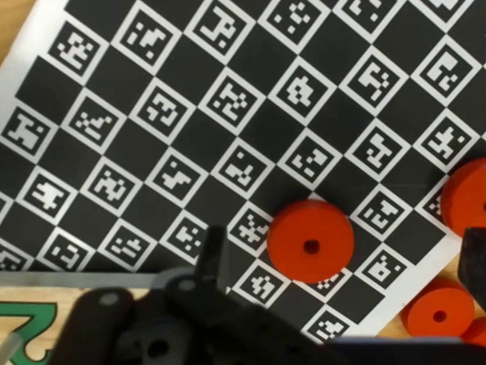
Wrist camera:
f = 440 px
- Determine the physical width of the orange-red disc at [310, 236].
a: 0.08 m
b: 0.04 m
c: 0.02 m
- b: 0.04 m
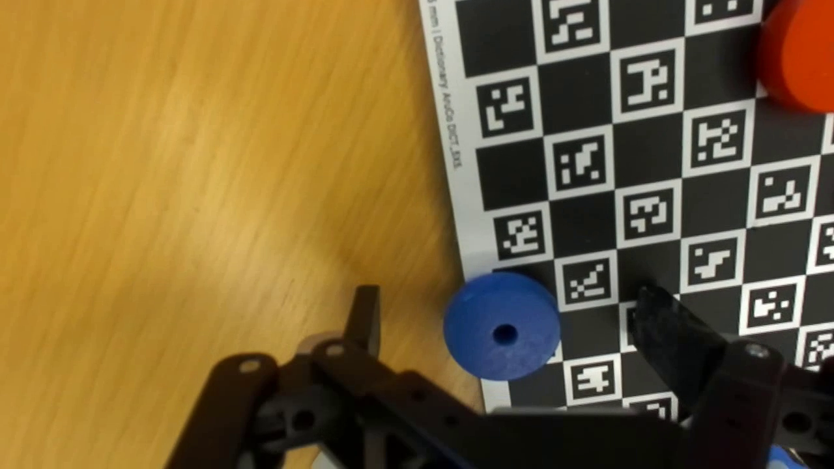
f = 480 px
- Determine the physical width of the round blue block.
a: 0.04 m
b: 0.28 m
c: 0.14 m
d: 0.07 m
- a: 0.04 m
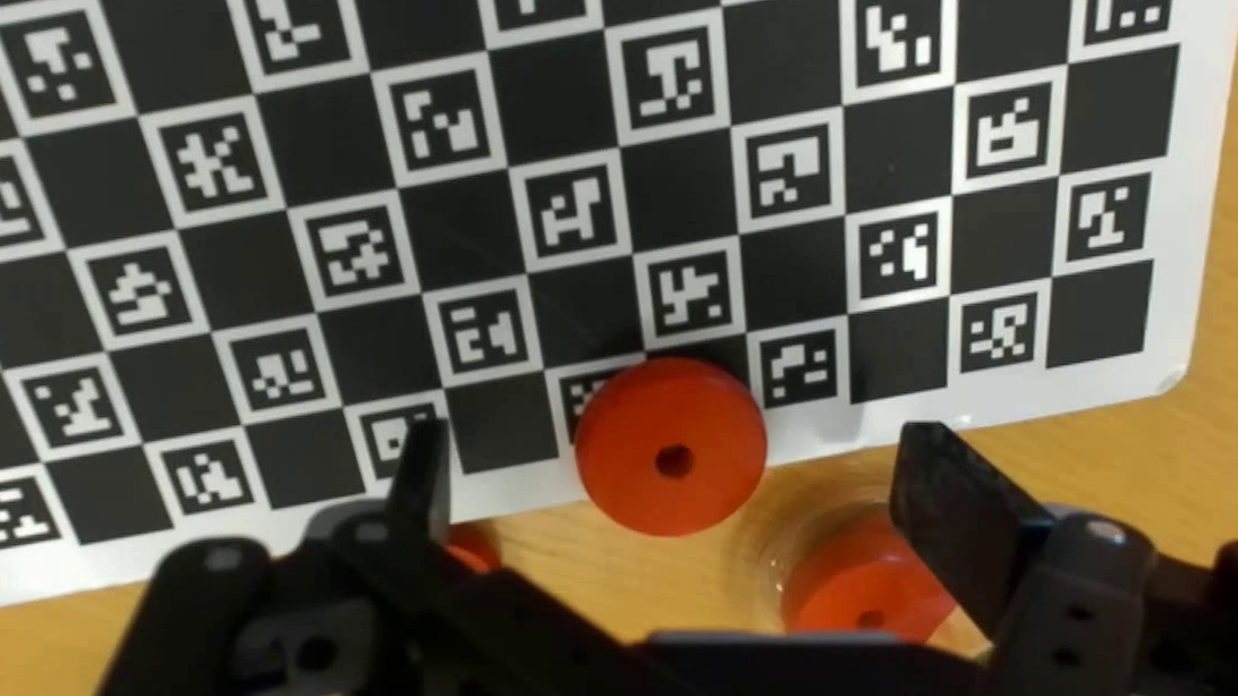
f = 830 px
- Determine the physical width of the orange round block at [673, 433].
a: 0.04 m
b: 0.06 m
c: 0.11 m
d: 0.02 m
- a: 0.04 m
